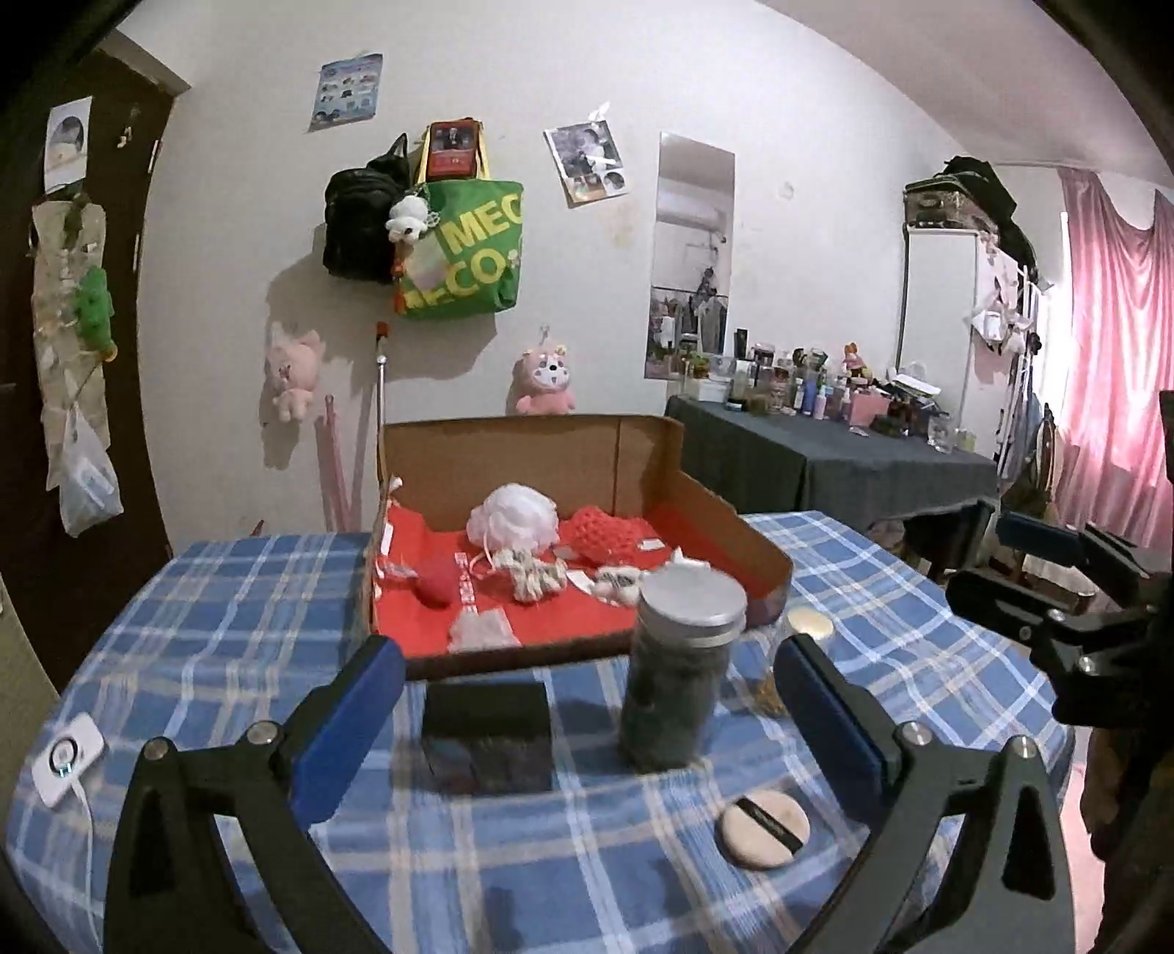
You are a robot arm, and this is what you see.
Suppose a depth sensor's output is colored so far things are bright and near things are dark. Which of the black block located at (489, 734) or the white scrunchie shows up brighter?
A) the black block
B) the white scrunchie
B) the white scrunchie
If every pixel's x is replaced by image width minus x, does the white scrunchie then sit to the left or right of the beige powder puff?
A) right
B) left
A) right
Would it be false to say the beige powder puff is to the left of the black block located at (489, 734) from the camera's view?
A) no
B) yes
B) yes
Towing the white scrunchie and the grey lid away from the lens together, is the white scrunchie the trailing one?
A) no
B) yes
A) no
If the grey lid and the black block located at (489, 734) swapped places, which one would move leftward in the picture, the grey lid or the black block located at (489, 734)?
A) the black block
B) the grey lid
B) the grey lid
